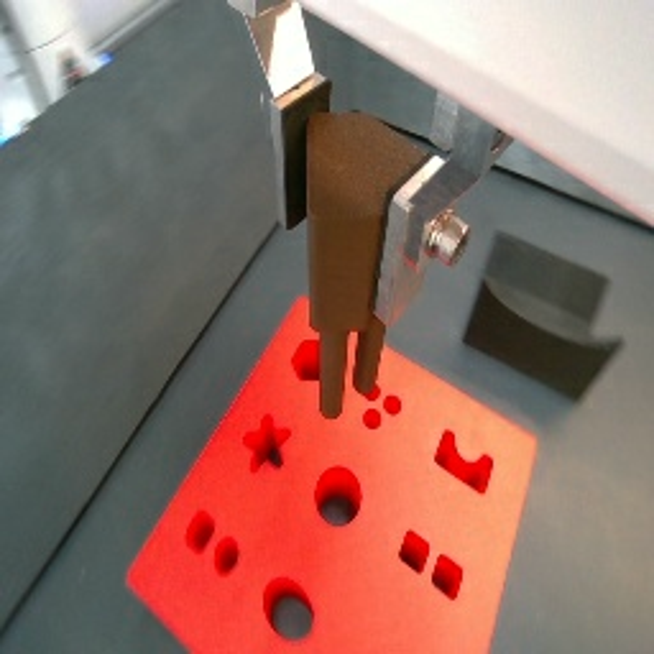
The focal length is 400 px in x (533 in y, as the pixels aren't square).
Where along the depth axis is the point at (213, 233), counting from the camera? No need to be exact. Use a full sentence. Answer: From the lens, the point at (213, 233) is about 45 centimeters away.
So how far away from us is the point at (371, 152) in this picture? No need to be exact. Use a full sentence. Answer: In camera coordinates, the point at (371, 152) has a depth of 13 centimeters.
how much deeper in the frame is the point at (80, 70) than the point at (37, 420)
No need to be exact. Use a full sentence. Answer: The depth gap between the point at (37, 420) and the farther point at (80, 70) is 15 centimeters.
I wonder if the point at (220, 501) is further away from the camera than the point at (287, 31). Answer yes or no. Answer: yes
